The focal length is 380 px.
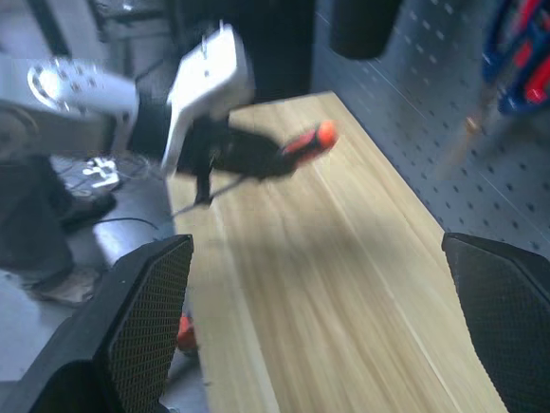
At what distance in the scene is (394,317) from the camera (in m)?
0.331

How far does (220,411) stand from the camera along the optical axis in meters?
0.278

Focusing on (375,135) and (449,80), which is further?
(375,135)

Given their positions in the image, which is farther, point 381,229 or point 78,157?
point 381,229

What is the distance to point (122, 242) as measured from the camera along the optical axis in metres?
1.229

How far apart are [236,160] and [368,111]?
0.901 ft

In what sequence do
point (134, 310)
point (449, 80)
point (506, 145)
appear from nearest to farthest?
point (134, 310)
point (506, 145)
point (449, 80)

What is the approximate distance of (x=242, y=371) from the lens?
0.981ft

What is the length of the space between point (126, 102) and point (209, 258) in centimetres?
17.6

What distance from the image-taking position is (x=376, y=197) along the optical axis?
0.436 meters

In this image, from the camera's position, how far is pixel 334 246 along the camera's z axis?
1.270 ft

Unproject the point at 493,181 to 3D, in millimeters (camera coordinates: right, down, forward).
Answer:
(193, -22, 326)

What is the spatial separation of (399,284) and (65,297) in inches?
38.98

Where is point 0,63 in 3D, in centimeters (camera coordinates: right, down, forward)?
(-16.7, -8.7, 22.8)

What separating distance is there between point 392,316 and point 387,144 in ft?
0.770

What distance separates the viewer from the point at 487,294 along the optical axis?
0.269 ft

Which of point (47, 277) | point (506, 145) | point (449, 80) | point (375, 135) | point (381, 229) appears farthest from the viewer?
point (47, 277)

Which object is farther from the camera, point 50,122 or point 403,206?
point 403,206

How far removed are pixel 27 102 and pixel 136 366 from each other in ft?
0.740

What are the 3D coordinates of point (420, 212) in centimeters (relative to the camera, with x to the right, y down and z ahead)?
(16.5, 0.6, 42.1)

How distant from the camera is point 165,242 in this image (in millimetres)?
91

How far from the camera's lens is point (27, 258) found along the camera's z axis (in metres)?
0.938
